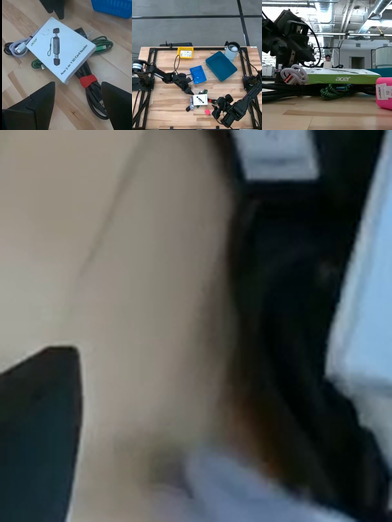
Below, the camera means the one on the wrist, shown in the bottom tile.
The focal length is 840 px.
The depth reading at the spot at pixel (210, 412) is 6.3 in.
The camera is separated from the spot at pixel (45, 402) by 3.6 in.
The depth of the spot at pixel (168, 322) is 5.8 in.
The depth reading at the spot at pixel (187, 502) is 5.5 in.
